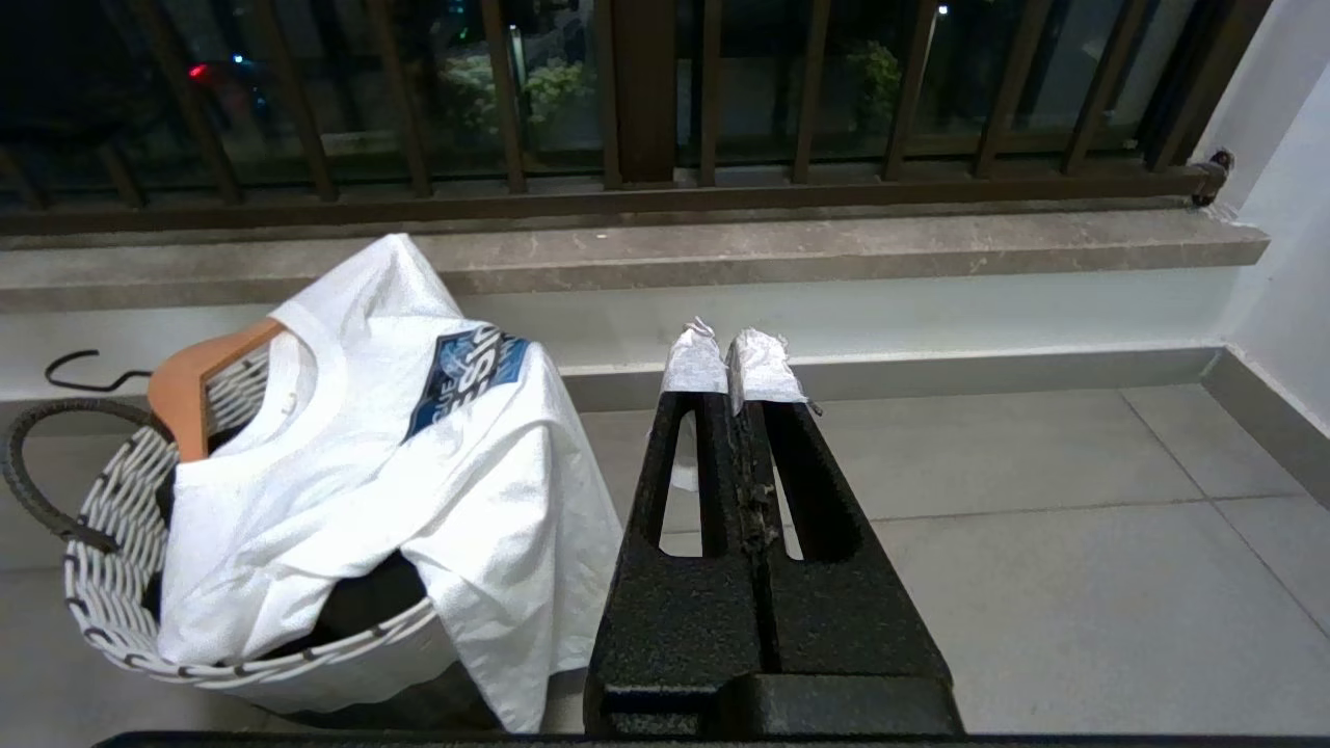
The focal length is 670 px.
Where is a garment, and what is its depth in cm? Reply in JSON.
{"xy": [413, 450], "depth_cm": 50.6}
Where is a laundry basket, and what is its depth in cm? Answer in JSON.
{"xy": [386, 682], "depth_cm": 47.7}
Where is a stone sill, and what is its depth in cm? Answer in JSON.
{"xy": [210, 273], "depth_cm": 84.9}
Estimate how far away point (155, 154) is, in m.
0.861
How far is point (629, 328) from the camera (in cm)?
95.9
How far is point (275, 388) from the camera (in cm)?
61.6
